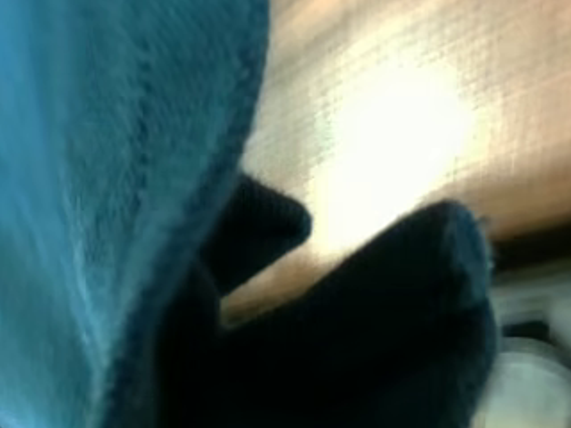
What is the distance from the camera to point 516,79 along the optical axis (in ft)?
0.535

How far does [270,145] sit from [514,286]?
88 millimetres

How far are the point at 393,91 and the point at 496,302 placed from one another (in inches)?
2.76

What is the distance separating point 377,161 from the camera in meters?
0.197

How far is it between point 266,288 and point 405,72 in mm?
129

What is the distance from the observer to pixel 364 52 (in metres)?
0.169

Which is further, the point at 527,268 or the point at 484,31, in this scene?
the point at 527,268

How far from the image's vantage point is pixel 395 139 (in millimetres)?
188

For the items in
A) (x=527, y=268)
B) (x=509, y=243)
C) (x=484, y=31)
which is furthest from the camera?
(x=509, y=243)

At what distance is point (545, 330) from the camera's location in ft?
0.626

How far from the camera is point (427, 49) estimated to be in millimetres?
164

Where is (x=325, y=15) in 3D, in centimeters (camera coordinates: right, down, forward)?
(1.1, -5.6, 16.3)

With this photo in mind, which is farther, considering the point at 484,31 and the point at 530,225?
the point at 530,225

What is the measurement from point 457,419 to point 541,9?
0.109 m

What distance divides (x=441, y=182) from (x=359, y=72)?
1.86 inches

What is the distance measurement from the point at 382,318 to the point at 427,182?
114mm

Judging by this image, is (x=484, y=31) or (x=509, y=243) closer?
(x=484, y=31)

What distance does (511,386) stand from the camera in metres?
0.216

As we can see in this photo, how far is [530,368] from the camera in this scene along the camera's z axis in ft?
0.676

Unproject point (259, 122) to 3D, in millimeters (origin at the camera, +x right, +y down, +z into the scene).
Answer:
(-9, -32, 198)

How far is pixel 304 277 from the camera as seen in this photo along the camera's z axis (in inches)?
9.96

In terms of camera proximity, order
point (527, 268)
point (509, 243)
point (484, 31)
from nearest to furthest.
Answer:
1. point (484, 31)
2. point (527, 268)
3. point (509, 243)

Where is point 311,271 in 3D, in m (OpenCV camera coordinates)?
(0.010, 0.024, 0.248)
